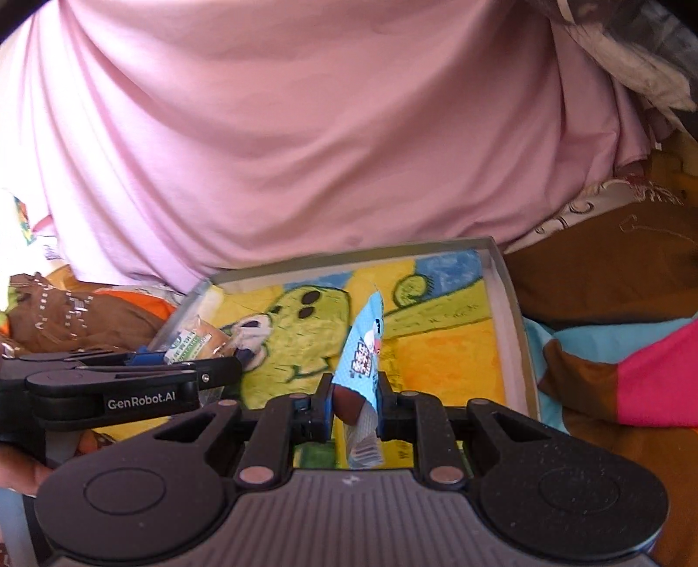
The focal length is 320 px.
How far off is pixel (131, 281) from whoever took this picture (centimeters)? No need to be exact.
41 cm or so.
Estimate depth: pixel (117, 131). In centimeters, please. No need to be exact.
The camera is 32 cm from pixel (117, 131).
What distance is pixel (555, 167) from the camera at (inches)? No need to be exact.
Estimated at 11 in.
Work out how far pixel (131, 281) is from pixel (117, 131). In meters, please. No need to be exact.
That's roughly 0.23 m.
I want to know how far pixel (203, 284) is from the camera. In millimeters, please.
Maybe 388 mm.
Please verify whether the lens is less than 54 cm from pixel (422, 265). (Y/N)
Y
